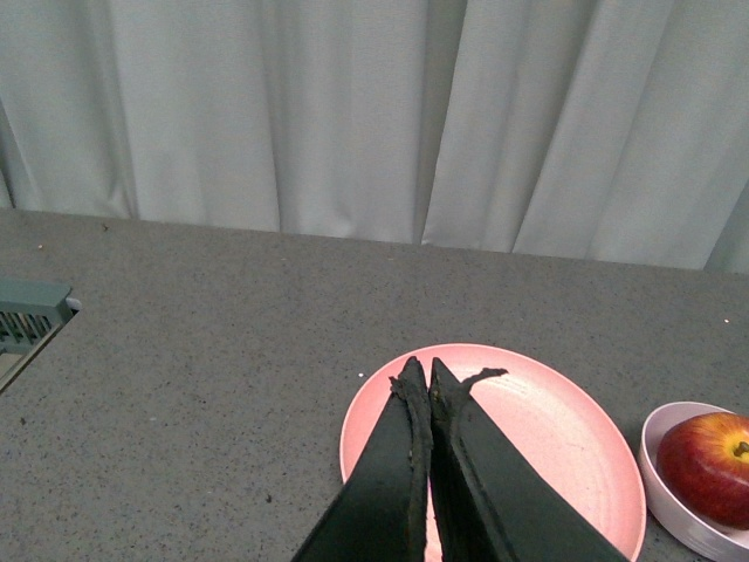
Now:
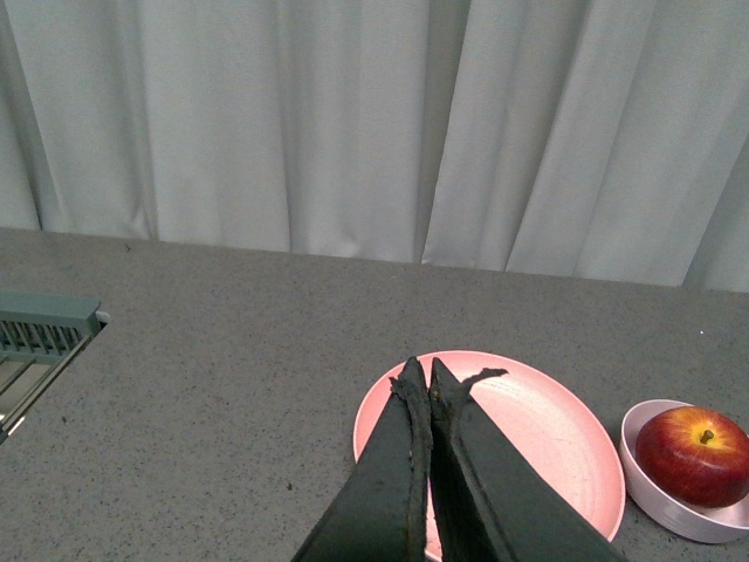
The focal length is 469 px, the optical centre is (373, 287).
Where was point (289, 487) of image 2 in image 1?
[269, 499]
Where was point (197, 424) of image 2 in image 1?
[169, 426]
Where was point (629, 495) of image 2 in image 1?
[649, 511]
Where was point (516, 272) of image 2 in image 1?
[524, 253]
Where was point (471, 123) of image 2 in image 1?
[476, 89]
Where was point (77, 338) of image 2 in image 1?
[48, 327]
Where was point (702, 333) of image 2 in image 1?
[727, 321]
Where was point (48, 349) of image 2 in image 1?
[18, 338]
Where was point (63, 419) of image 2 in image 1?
[22, 421]
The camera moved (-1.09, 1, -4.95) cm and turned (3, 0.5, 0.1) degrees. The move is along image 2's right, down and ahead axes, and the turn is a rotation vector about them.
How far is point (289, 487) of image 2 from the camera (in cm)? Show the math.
Same point in image 1: (269, 499)
Lens distortion: small
Without the rotation = (269, 499) rotated by (-3, -0.5, -0.1) degrees = (262, 530)
Disparity in y = 530 - 487 = 43 px
Pixels from centre = 530 - 287 = 243 px
Depth = (focal length × move down - pixels from centre × move ahead) / disparity = (469 × 1 - 243 × (-4.95)) / 43 = (469 - (-1202.85)) / 43 = 1671.85 / 43 = 38.9 cm
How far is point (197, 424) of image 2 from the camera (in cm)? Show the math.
Same point in image 1: (169, 426)
Lens distortion: small
Without the rotation = (169, 426) rotated by (-3, -0.5, -0.1) degrees = (161, 454)
Disparity in x = 161 - 197 = -36 px
Pixels from centre = 161 - 373 = -212 px
Depth = (focal length × move right - pixels from centre × move ahead) / disparity = (469 × (-1.09) - (-212) × (-4.95)) / (-36) = (-511.21 - 1049.4) / (-36) = -1560.61 / (-36) = 43.4 cm
